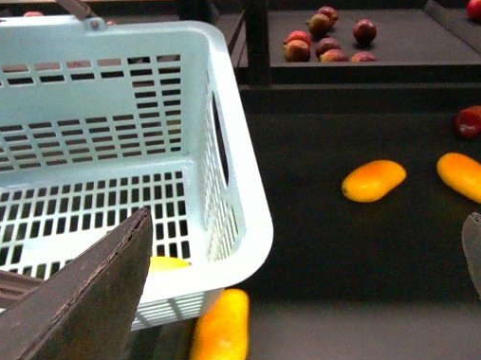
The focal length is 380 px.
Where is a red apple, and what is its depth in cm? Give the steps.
Location: (472, 119)
Opposite edges: (465, 108), (478, 134)
Span in pixels = √((478 − 465)² + (134 − 108)²) = 29 px
Real span ≈ 6.2 cm
Distance from the camera = focal length × real span ÷ span in pixels = 380 × 6.2 ÷ 29 = 81.2 cm
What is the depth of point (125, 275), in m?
0.083
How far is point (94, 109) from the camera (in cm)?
42.3
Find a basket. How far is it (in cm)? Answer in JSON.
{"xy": [228, 192], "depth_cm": 29.4}
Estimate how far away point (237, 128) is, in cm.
29.6
